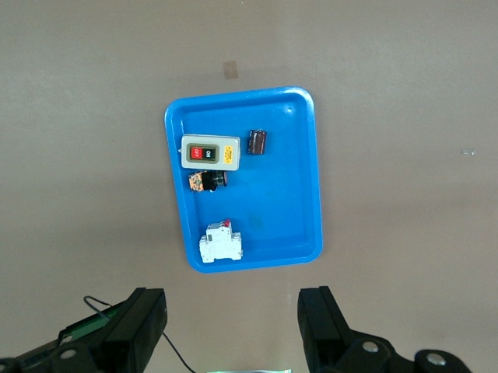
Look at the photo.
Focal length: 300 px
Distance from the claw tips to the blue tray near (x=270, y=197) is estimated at 43cm.
